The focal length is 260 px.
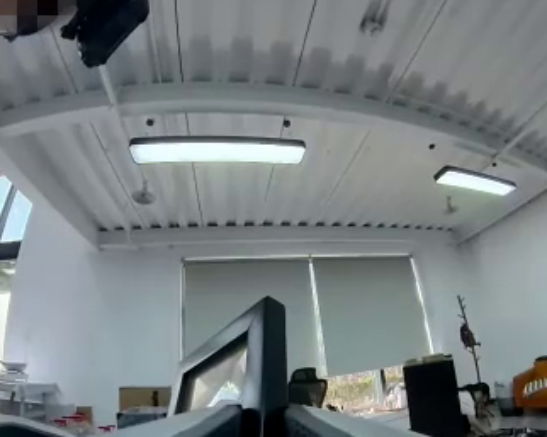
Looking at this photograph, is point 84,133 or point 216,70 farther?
point 84,133

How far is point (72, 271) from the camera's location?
8.573 feet

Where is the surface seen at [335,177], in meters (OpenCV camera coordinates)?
(0.601, -0.408, 2.526)

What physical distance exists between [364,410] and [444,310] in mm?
1846

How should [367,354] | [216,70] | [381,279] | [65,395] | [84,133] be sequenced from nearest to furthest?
[216,70] < [84,133] < [65,395] < [367,354] < [381,279]

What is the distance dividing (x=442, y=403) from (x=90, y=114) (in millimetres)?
3034

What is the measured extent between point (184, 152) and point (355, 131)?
1.31m

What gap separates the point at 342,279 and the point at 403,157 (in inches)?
68.57

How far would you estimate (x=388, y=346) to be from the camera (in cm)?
293.5

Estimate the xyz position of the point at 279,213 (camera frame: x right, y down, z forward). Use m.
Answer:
(0.069, -0.063, 3.020)

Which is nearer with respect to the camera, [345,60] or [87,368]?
[345,60]

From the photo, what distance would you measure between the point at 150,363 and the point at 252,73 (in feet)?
9.23

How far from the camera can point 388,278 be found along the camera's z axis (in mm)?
3437

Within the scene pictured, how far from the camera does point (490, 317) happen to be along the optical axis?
2.92 m

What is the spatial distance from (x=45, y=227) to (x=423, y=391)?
4.63m

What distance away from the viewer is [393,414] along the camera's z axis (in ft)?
7.59

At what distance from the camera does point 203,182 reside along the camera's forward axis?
7.926 ft

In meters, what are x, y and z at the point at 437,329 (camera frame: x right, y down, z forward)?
(2.327, 1.430, 3.004)

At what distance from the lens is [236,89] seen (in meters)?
1.55

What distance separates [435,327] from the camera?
301.2cm

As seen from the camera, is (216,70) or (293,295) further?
(293,295)

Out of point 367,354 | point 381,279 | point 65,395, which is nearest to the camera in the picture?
point 65,395

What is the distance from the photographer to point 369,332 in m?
2.99
